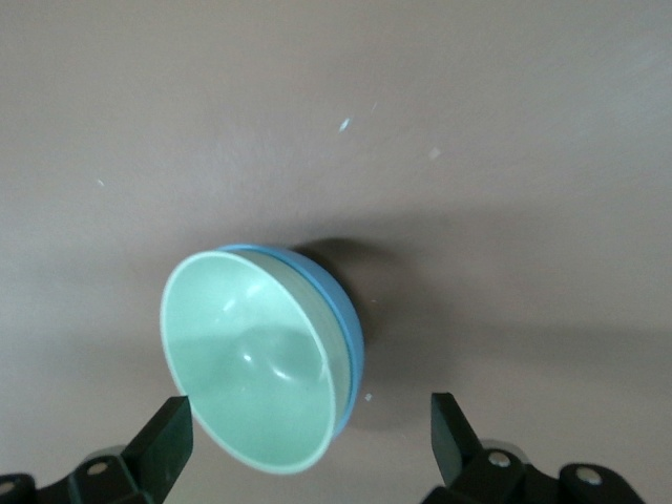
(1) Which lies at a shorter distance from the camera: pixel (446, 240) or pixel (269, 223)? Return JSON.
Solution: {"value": "pixel (446, 240)"}
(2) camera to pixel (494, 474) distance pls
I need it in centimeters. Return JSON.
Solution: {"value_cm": 9.8}
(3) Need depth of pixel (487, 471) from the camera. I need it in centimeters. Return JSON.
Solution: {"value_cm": 9.9}
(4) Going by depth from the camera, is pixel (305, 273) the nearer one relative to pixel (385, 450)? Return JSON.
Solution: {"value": true}
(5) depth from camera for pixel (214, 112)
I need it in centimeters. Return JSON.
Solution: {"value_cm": 28.4}
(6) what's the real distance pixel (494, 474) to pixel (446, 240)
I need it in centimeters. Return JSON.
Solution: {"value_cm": 15.3}
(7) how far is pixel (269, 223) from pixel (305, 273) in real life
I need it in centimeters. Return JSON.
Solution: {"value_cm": 7.3}
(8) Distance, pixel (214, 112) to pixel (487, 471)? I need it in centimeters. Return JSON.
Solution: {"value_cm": 27.0}
